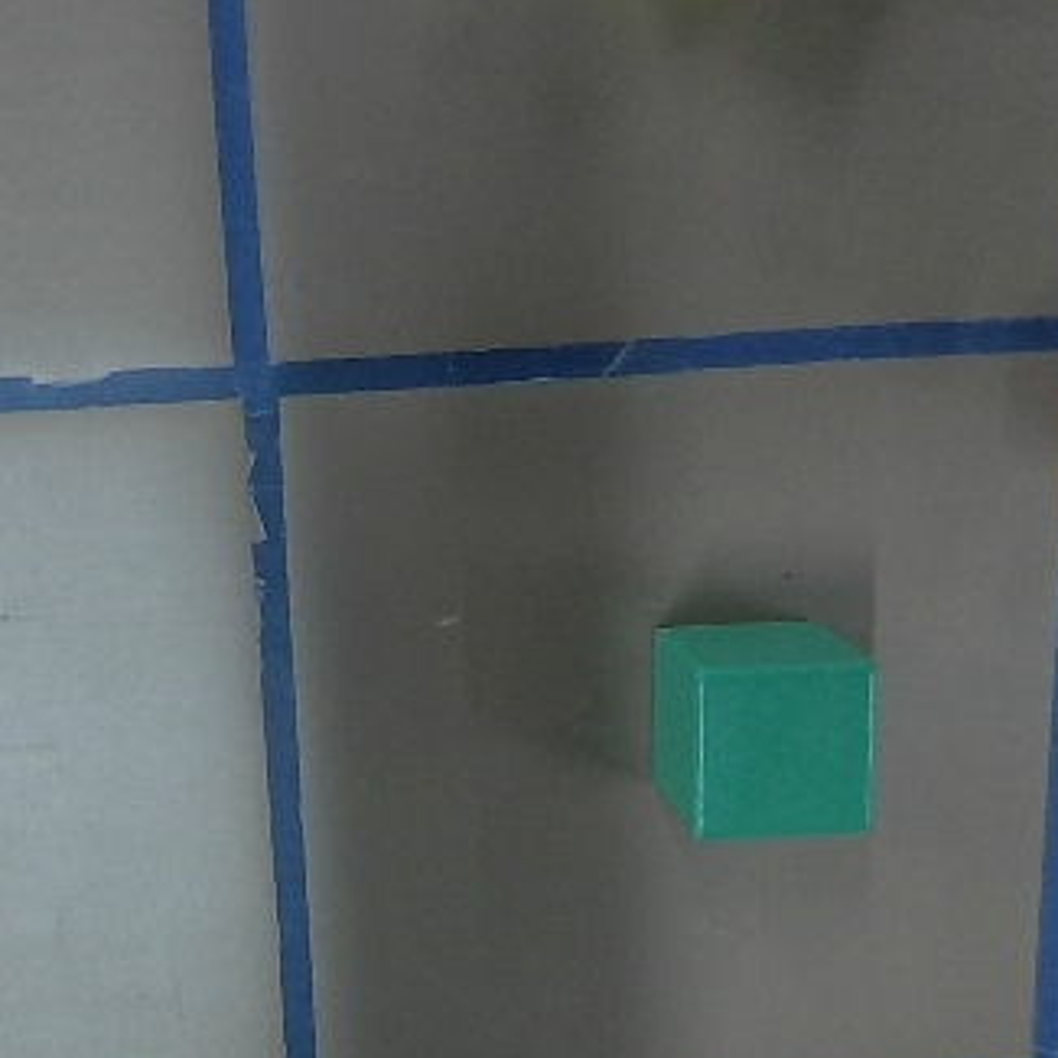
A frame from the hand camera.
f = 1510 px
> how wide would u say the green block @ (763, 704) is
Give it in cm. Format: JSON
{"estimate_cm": 6.1}
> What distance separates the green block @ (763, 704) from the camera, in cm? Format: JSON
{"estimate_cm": 40.7}
